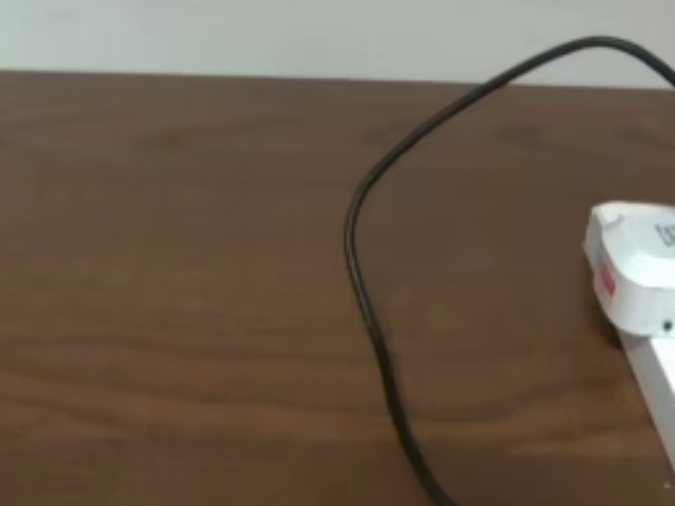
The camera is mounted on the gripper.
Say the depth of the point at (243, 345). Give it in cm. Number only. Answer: 36.7
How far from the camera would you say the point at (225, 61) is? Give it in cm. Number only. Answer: 59.2
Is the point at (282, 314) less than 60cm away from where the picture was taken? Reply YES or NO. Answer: YES
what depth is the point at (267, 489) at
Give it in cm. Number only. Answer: 30.4
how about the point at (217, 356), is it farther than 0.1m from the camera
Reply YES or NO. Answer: YES
